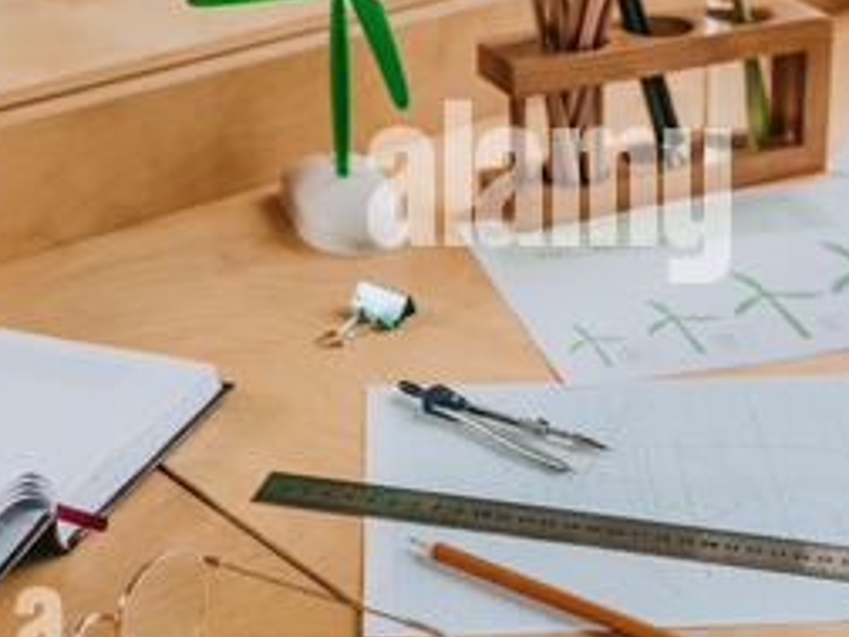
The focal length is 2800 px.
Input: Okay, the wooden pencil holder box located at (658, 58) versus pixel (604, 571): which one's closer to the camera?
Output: Pixel (604, 571)
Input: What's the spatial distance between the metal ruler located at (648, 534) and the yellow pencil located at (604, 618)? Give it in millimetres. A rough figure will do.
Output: Approx. 61 mm
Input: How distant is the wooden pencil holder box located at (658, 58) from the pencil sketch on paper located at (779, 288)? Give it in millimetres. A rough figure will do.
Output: Approx. 135 mm
